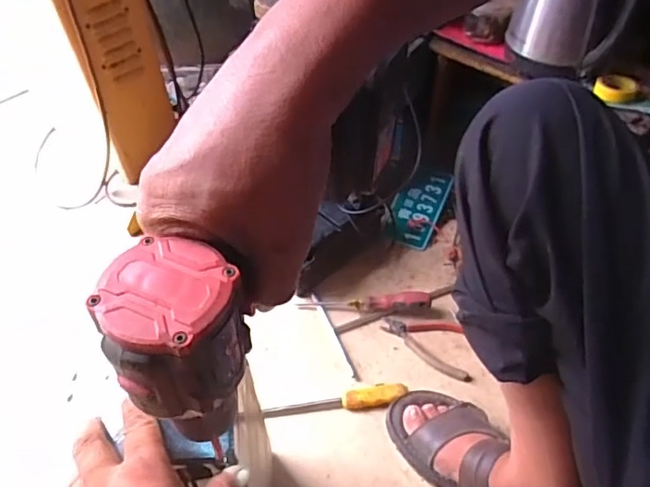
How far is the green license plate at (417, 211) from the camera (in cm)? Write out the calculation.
Opposite edges: (438, 172), (407, 246)
Actual size ≈ 15.8 cm
Apparent size = √((438 − 407)² + (246 − 172)²) = 80 px
Focal length ≈ 530 px
Depth = focal length × actual size / apparent size = 530 × 15.8 / 80 = 104.7 cm
